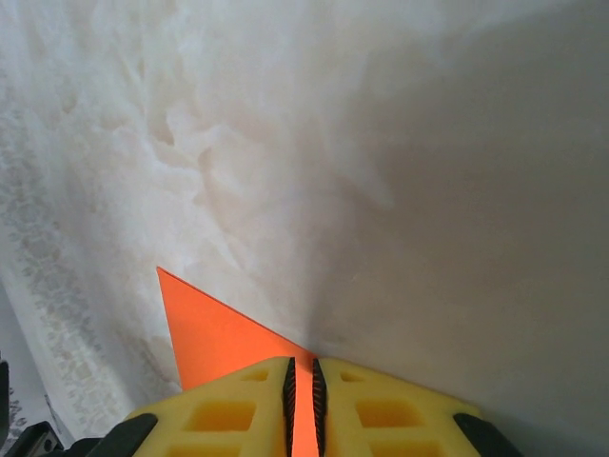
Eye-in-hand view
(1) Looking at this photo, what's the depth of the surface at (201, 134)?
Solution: 9.6 cm.
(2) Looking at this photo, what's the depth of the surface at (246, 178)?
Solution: 8.9 cm.
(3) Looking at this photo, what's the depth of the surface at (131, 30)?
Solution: 10.3 cm.
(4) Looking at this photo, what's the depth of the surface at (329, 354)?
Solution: 8.9 cm.
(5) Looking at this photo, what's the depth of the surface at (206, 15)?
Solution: 8.1 cm.
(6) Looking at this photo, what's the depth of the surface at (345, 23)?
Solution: 6.0 cm.
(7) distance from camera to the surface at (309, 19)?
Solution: 6.4 cm.
